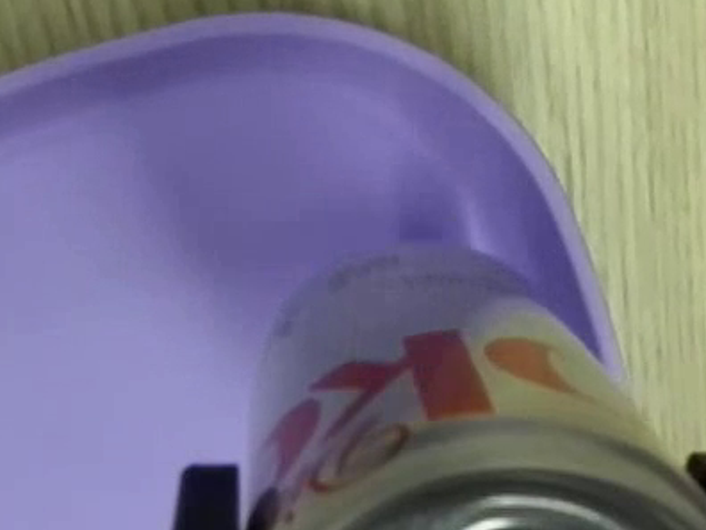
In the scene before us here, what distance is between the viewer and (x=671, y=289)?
283 millimetres

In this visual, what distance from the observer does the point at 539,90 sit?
0.875 ft

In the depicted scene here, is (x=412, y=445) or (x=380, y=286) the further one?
(x=380, y=286)

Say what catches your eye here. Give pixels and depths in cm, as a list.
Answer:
- purple plate (2,300): 26.8 cm

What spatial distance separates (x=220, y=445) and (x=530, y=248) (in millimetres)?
79

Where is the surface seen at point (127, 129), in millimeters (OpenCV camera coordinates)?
(-45, -27, 259)

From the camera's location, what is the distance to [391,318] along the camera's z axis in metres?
0.181

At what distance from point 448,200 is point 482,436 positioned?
5.24 inches

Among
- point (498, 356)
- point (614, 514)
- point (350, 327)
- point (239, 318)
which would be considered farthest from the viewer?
point (239, 318)

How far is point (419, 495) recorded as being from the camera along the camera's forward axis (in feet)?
0.441

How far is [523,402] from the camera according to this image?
149 mm

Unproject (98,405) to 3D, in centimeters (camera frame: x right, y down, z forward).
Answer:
(-5.6, 3.1, 27.8)

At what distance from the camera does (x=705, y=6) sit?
0.264 meters

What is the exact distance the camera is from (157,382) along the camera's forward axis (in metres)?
0.278

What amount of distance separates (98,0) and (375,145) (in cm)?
6.1

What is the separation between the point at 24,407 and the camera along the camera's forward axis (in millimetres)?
277

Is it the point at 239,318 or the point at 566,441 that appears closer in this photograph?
the point at 566,441

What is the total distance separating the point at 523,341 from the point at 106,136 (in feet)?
0.389
